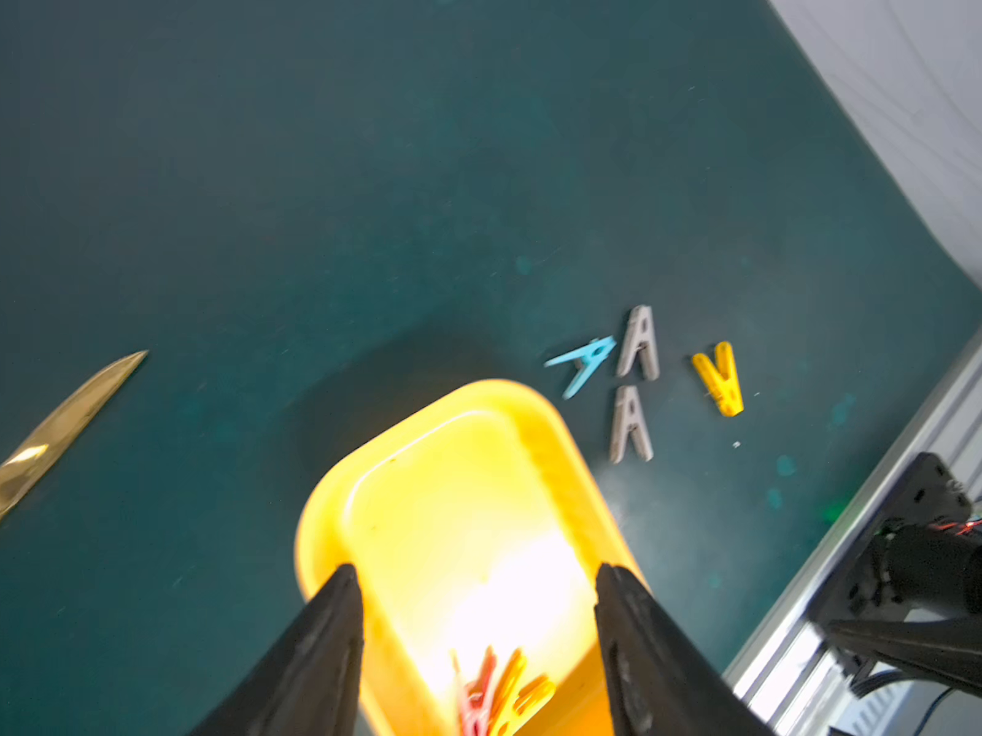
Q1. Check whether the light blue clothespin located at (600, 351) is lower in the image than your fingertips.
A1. No.

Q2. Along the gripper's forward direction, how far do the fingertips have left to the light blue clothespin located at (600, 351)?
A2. Roughly 23.1 centimeters.

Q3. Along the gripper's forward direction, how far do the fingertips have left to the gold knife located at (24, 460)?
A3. Roughly 12.9 centimeters.

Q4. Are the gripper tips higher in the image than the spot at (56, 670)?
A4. Yes.

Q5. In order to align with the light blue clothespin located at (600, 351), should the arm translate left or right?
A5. Right for the light blue clothespin located at (600, 351).

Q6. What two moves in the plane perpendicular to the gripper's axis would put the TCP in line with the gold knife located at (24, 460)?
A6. In the gripper frame, pointing the fingers straight at the gold knife located at (24, 460) calls for a shift of 27.3 centimeters left and 7.0 centimeters down.

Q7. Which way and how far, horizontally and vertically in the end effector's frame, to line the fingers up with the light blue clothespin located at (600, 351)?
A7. Move the gripper 8.9 centimeters right and 5.3 centimeters down.

